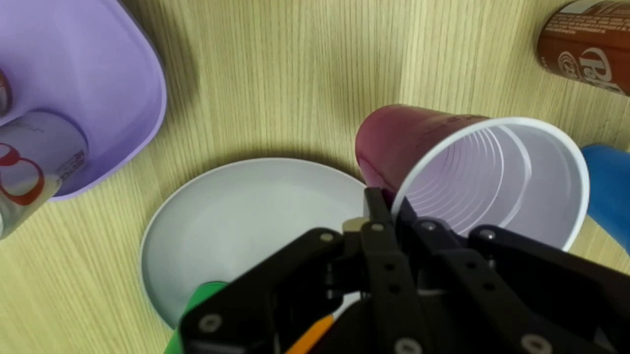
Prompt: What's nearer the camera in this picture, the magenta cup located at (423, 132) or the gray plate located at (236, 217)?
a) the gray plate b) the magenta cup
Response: b

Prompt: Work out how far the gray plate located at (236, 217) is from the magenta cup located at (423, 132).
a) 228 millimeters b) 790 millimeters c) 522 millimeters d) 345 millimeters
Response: a

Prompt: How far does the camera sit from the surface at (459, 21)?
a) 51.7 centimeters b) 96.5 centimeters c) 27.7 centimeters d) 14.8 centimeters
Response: c

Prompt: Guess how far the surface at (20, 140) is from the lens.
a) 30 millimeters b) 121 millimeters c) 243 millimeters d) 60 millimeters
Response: c

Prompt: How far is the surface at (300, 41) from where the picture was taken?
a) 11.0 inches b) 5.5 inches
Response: a

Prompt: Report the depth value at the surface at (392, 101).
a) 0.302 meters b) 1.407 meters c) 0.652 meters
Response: a

